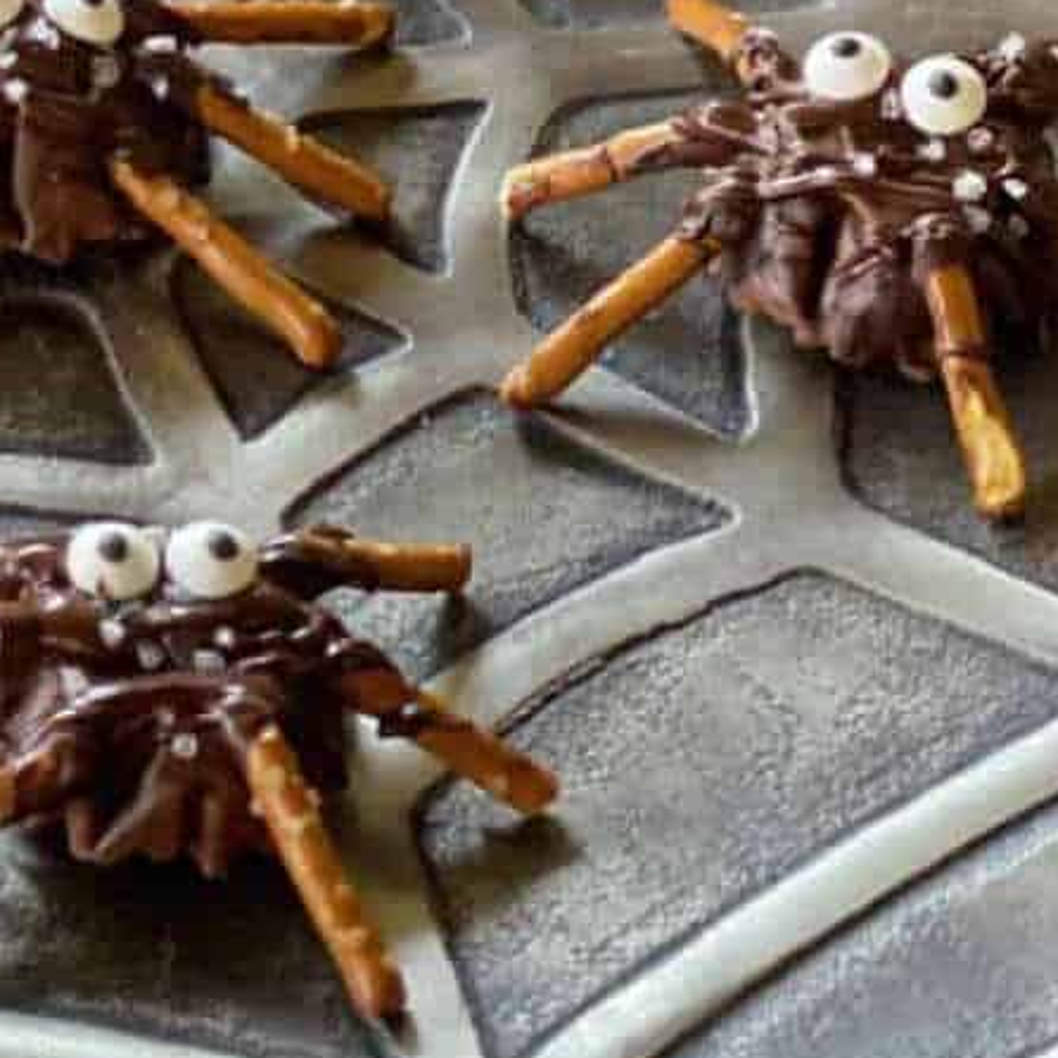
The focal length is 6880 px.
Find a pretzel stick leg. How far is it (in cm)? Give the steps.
Position in the image: (321, 876)
Endpoints: (257, 731), (385, 1016)
Span in pixels = √((385 - 257)² + (1016 - 731)²) = 312 px
Actual span ≈ 2.9 cm
Distance = focal length × actual span / span in pixels = 6880 × 2.9 / 312 = 63.9 cm
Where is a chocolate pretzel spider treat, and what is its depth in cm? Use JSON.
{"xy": [145, 715], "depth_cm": 64.6}
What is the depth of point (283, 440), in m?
0.70
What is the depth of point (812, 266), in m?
0.70
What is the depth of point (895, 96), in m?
0.70
